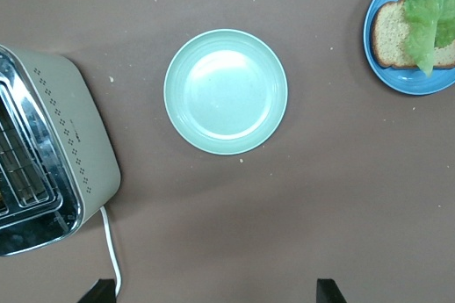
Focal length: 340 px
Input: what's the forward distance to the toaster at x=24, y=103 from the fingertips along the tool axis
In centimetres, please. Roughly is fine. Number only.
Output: 23
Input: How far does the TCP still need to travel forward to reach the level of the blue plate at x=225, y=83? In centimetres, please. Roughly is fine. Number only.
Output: 41
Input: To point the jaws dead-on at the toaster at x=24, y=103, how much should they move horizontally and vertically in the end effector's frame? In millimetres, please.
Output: left: 234, then up: 104
